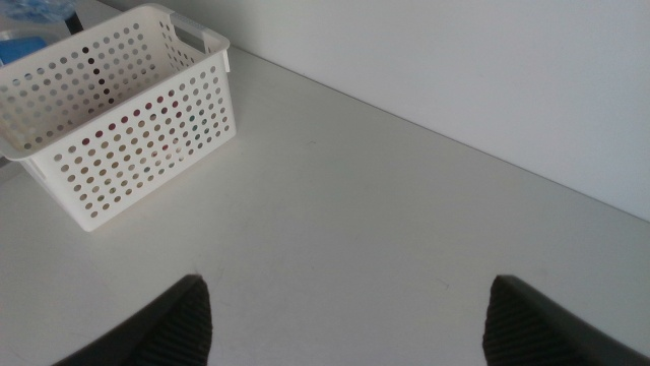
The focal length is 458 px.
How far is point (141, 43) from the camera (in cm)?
67.4
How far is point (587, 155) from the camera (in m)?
0.537
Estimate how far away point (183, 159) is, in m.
0.612
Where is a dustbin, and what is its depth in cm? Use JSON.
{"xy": [132, 112], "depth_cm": 50.1}
